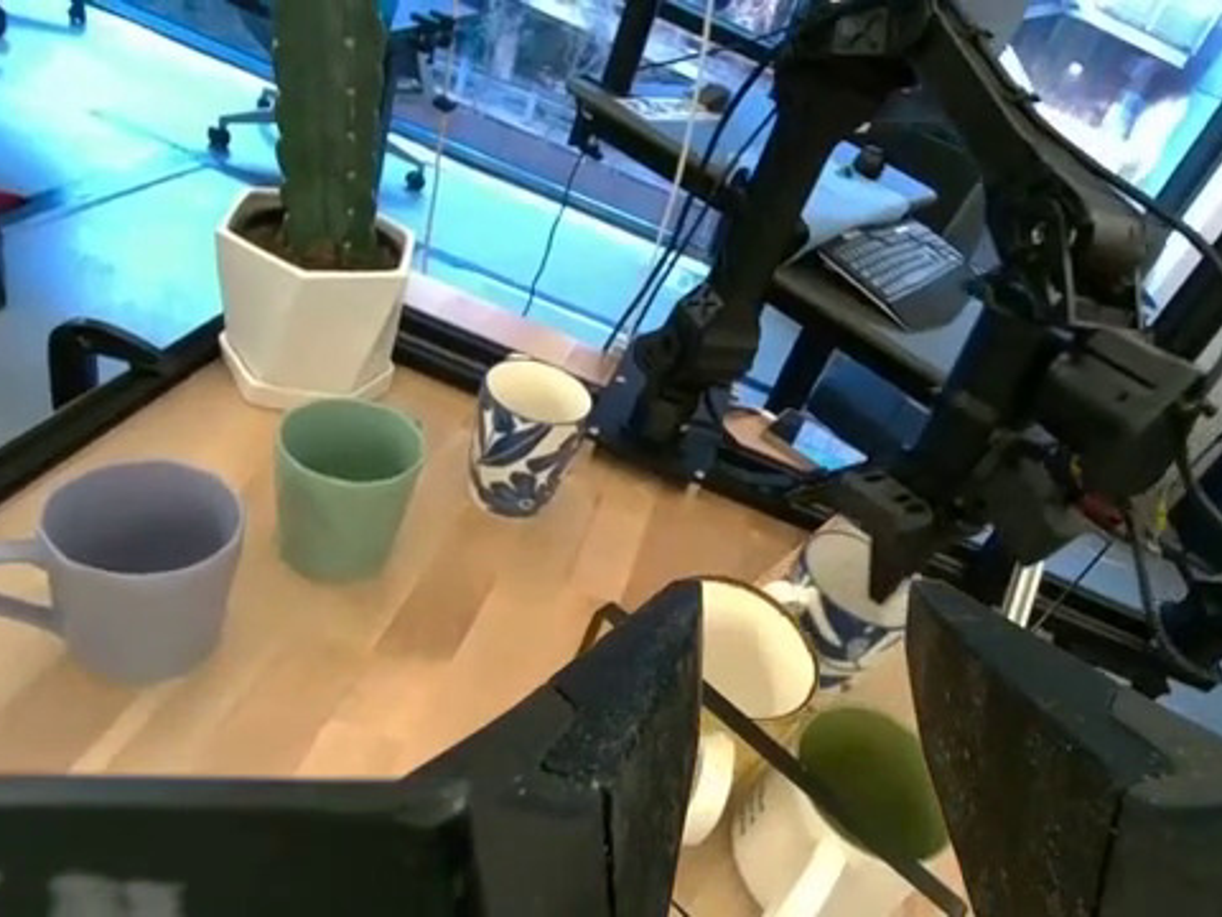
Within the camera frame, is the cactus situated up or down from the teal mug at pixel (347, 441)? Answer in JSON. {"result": "up"}
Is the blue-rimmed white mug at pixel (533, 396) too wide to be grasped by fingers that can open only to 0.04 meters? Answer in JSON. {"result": true}
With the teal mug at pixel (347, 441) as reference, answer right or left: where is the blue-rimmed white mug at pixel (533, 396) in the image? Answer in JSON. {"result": "right"}
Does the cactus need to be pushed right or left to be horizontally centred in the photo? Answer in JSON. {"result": "right"}
